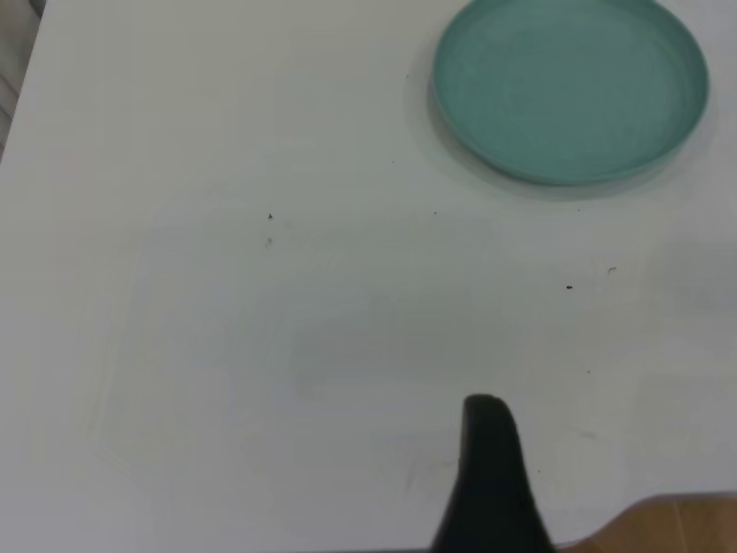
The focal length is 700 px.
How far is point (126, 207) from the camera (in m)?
0.524
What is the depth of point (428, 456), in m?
0.428
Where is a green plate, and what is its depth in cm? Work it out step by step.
Position in the image: (570, 86)
Edges: (433, 93), (707, 93)
Apparent size = 707 - 433 = 274 px
True size ~ 20.1 cm
Distance from the camera = focal length * true size / apparent size = 700 * 20.1 / 274 = 51.4 cm
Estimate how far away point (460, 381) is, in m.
0.448
